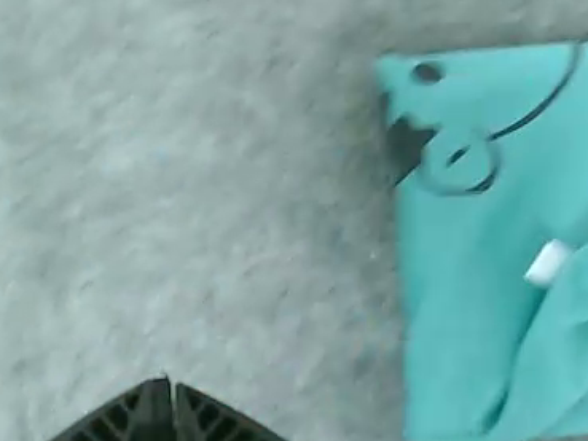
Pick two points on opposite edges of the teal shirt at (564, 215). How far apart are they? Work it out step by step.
Real span: about 13.4 cm
Opposite edges: (551, 44), (582, 431)
Span in the image = sqrt((582 - 551)^2 + (431 - 44)^2) = 388 px
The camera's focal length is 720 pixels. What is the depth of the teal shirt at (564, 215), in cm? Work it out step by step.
Depth = focal length * real span / span in the image = 720 * 13.4 / 388 = 24.9 cm
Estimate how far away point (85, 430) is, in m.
0.114
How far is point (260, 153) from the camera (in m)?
0.281
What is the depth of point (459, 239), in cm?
24.6
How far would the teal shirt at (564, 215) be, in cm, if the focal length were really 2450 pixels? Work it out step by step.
Depth = focal length * real span / span in the image = 2450 * 13.4 / 388 = 84.6 cm
